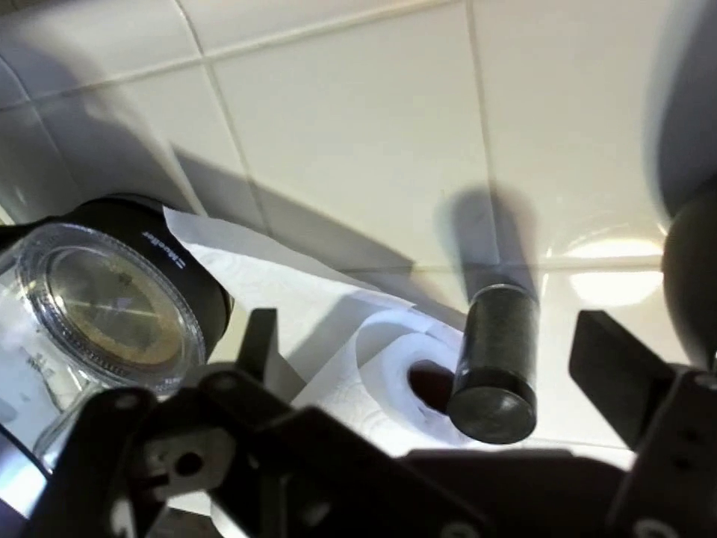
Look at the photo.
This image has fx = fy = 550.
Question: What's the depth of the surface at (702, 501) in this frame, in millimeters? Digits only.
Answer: 79

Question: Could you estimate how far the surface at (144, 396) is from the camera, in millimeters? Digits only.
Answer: 107

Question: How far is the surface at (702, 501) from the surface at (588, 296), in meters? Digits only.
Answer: 0.271

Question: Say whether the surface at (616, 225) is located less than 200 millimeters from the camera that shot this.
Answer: No

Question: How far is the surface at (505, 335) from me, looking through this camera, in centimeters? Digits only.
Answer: 30.2

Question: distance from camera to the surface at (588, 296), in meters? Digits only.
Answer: 0.334

